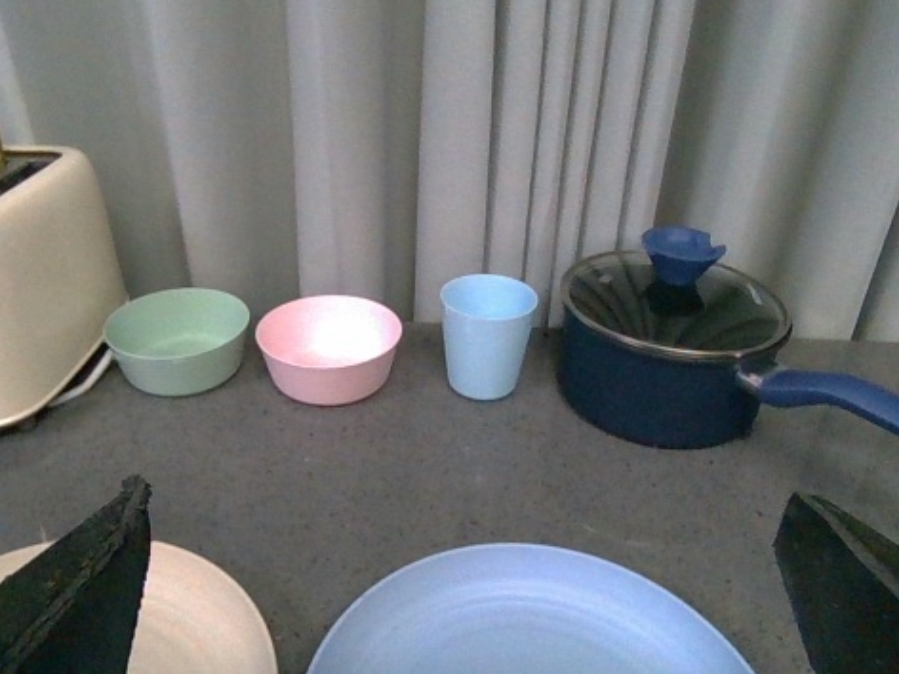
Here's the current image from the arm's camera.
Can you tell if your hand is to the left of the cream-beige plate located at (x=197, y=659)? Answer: no
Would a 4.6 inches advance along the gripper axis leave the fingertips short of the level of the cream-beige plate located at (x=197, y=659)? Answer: yes
